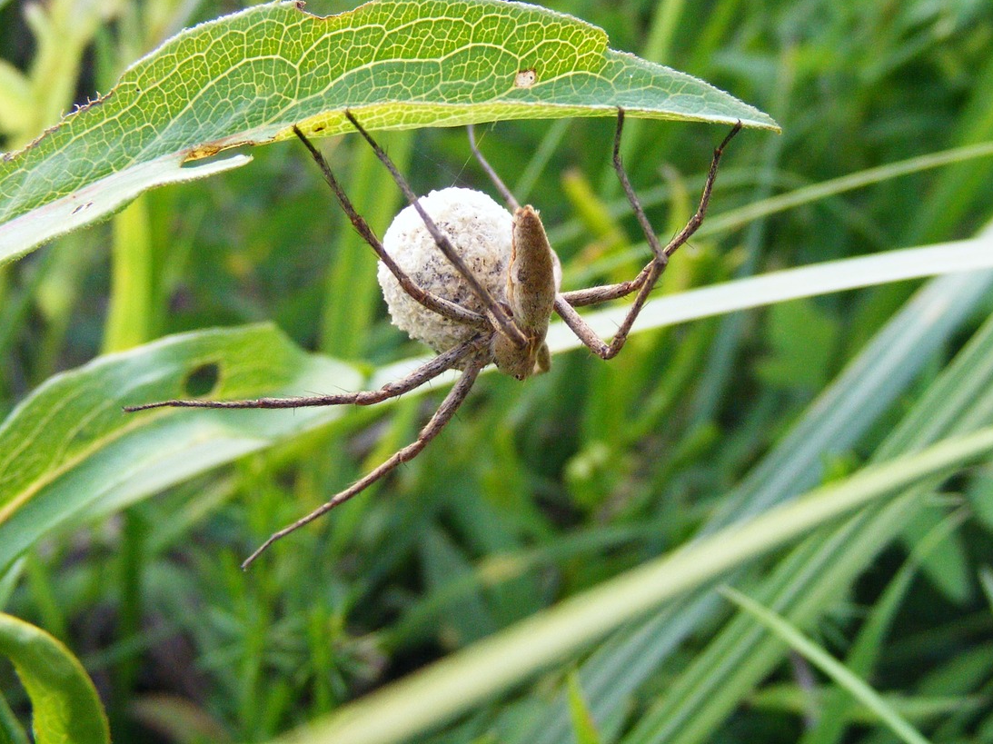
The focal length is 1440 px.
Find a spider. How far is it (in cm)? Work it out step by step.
Position in the image: (473, 299)
Edge pixels: (129, 411), (739, 126)
Span in pixels = sqrt((739 - 129)^2 + (411 - 126)^2) = 673 px
Actual span ≈ 3.5 cm
Distance from the camera = focal length * actual span / span in pixels = 1440 * 3.5 / 673 = 7.5 cm
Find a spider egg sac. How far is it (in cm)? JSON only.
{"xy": [436, 270], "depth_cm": 7.6}
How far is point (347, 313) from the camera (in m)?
0.104
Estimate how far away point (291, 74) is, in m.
0.058
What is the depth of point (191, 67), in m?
0.058
